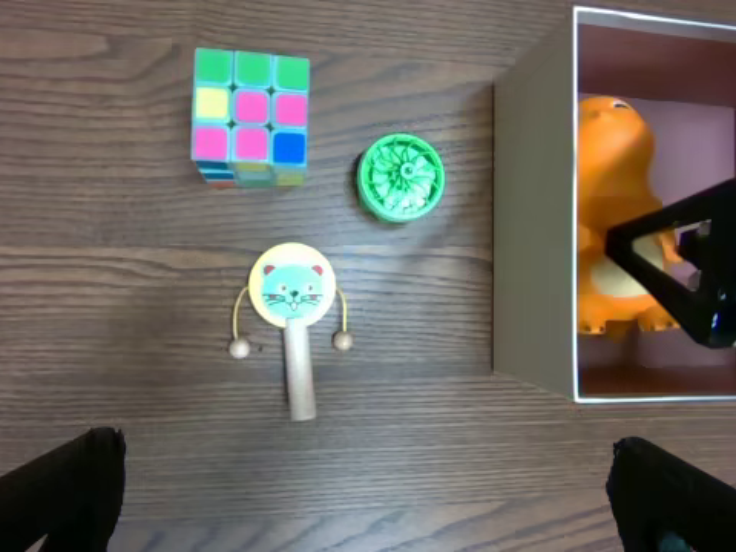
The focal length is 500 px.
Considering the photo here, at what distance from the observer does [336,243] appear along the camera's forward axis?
0.310m

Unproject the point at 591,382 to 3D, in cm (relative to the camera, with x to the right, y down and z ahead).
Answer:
(12.6, 6.0, 27.9)

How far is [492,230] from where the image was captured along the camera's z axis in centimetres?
32.9

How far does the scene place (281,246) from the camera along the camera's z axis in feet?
0.967

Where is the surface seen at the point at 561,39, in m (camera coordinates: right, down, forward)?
(0.098, -0.120, 0.249)

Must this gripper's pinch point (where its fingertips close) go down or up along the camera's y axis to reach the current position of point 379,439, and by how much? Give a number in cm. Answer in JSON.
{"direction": "down", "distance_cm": 6.8}

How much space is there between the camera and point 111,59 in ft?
0.947

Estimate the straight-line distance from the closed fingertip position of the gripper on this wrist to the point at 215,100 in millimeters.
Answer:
206

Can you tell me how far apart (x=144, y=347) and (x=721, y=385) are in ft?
1.074

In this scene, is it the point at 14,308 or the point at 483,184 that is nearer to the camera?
the point at 14,308

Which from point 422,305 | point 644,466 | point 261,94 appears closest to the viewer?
point 644,466

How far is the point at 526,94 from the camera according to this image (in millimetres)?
285

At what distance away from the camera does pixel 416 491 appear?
12.31 inches

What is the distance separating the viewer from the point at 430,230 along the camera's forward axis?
321mm

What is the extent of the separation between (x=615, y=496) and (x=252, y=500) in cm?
25.1

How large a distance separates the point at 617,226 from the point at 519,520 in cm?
20.1

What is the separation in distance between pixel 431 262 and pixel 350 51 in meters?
0.144

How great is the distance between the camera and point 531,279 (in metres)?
0.274

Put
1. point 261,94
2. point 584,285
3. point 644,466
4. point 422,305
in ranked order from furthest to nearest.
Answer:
point 422,305 → point 584,285 → point 261,94 → point 644,466

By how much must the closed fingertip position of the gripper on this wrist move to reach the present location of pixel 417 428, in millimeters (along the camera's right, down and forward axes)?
(32, 62, 219)

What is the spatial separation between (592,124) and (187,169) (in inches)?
9.19

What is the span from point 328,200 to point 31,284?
175mm

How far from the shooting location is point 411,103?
0.321 m

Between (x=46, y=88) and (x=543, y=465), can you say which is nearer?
(x=46, y=88)

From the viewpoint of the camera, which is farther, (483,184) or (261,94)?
(483,184)

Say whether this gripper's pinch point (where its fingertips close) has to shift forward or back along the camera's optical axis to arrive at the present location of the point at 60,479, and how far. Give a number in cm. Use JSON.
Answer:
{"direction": "back", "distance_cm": 2.0}

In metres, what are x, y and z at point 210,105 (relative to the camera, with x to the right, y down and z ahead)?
(-0.077, -0.084, 0.244)
